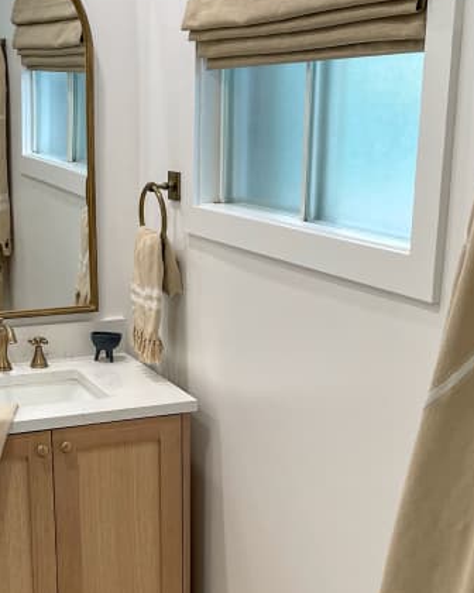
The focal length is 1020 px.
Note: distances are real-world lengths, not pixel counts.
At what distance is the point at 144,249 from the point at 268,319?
486mm

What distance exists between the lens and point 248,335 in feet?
7.32

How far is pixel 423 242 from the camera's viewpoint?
5.39ft

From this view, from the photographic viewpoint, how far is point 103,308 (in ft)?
9.21

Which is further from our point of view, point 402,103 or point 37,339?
point 37,339

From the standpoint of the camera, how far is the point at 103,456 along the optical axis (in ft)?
7.60

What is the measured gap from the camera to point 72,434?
2265 mm

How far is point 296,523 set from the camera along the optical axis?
209 centimetres

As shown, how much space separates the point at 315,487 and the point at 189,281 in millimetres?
694

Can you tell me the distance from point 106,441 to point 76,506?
0.17 metres

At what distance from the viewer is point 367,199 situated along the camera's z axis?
193 centimetres

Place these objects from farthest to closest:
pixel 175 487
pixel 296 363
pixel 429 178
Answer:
1. pixel 175 487
2. pixel 296 363
3. pixel 429 178

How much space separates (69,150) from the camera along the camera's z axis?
268 centimetres

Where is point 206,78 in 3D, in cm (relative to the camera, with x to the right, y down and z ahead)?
(-7, -49, 238)

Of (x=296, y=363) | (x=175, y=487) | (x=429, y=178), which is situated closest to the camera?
(x=429, y=178)

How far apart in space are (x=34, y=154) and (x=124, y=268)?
15.6 inches

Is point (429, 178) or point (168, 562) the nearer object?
point (429, 178)

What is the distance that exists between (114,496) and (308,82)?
3.33 feet

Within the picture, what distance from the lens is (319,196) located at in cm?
207

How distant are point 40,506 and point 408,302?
3.34ft

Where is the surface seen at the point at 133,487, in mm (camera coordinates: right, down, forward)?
(-242, 448, 2364)

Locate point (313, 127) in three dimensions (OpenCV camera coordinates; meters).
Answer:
(0.15, -0.33, 2.07)
